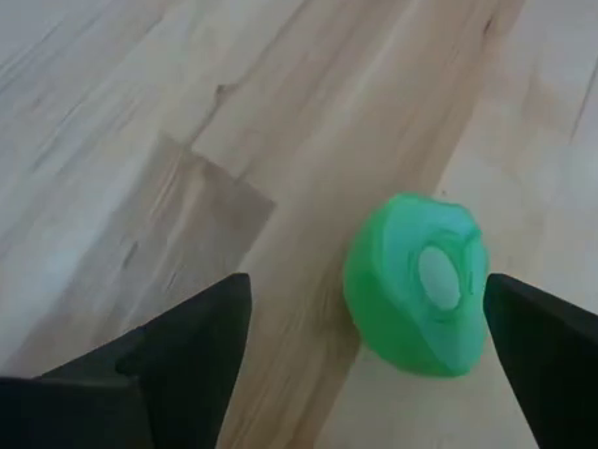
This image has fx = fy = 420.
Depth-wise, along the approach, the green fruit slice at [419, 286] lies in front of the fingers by 0.9cm.
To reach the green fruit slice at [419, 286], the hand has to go right.
